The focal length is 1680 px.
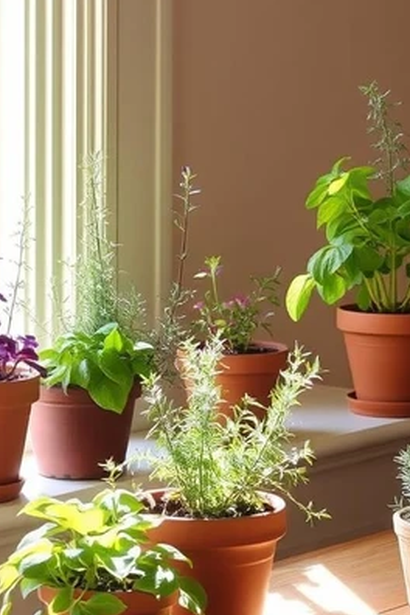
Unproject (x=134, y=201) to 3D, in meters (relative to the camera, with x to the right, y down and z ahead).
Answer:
(-0.12, -0.18, 2.91)

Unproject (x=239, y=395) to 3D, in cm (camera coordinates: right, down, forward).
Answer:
(6, 15, 280)

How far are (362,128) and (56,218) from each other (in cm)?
87

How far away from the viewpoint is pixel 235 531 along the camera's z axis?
70.4 inches

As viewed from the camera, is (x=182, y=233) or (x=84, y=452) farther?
(x=182, y=233)

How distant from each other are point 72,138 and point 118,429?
0.55 metres

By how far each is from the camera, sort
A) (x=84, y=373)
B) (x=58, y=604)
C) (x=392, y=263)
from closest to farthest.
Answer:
(x=58, y=604)
(x=84, y=373)
(x=392, y=263)

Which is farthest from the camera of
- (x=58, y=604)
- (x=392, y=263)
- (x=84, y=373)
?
(x=392, y=263)

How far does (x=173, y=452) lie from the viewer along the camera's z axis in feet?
6.04

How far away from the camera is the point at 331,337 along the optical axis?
11.1 ft

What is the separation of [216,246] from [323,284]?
307 mm

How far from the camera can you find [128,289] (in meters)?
2.88

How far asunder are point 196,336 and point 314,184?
53cm

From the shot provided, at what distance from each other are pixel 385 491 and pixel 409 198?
0.53 metres

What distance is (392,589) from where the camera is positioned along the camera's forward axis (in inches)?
82.5

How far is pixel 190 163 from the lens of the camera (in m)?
3.06

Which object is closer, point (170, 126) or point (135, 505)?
point (135, 505)

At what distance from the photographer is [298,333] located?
10.8 feet

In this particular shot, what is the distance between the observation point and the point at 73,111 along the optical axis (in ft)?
9.24

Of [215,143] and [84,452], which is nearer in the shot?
[84,452]

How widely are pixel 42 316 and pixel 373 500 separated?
68cm

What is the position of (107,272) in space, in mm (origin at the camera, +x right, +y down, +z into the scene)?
(-156, -56, 2691)

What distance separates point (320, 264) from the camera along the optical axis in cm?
289
